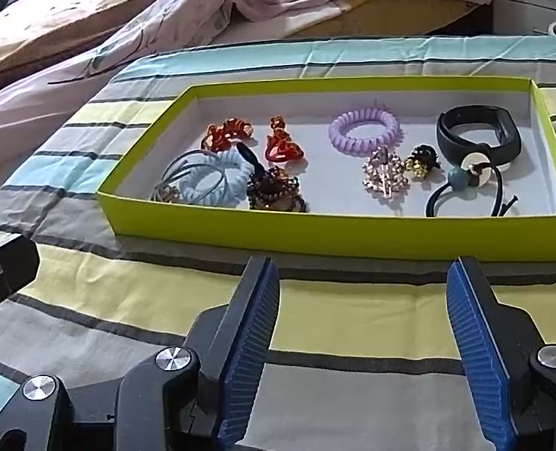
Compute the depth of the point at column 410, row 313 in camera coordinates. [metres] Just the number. 0.216
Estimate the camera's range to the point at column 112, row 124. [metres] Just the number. 0.428
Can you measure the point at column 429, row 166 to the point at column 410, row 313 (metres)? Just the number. 0.105
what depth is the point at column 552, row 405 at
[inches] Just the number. 2.6
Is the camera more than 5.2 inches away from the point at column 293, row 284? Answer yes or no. Yes.
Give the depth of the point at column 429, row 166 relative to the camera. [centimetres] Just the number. 27.8
